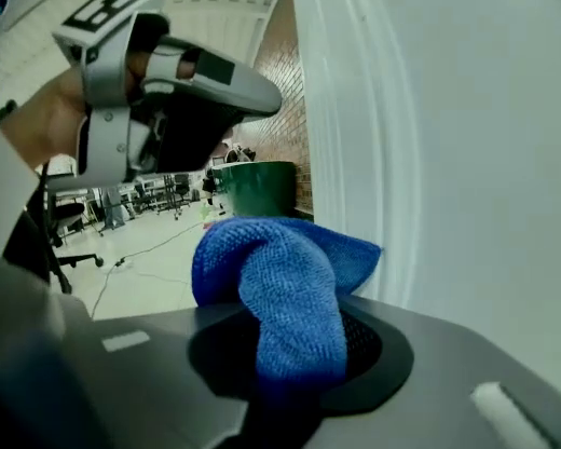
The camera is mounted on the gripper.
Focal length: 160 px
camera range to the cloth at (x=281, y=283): 63 mm
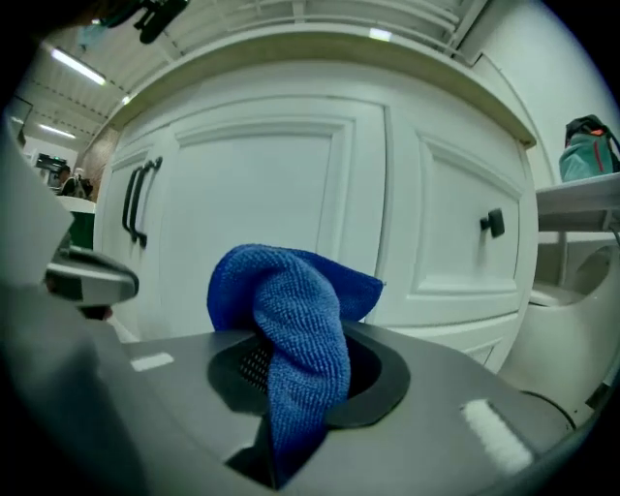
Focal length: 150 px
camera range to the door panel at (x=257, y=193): 122 mm
